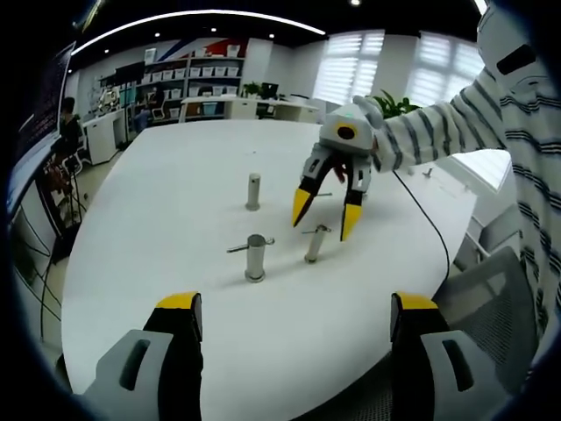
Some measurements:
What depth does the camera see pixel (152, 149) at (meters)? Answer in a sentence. I'd estimate 0.479 m.
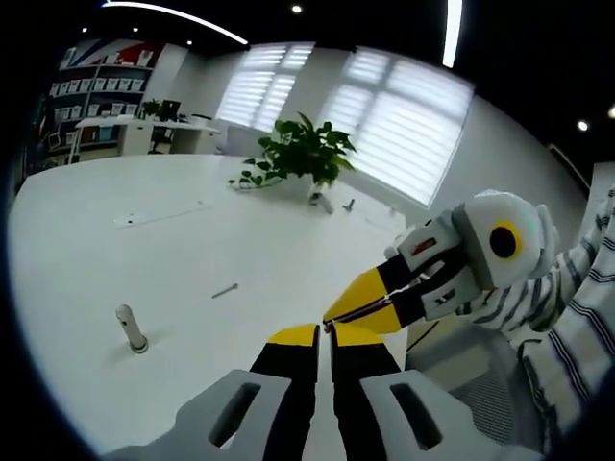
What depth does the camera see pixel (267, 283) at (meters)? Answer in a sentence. I'd estimate 0.346 m.
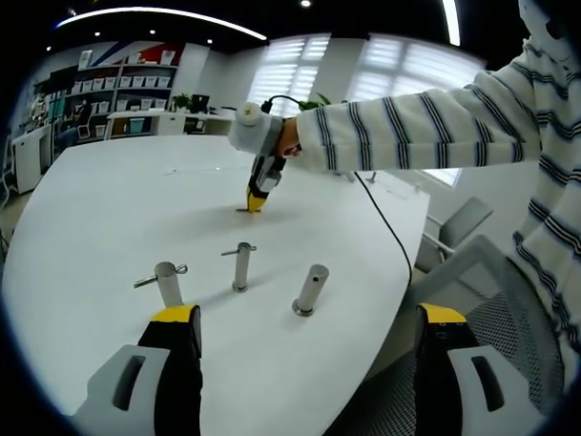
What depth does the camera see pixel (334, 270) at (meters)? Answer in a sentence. I'd estimate 0.303 m.
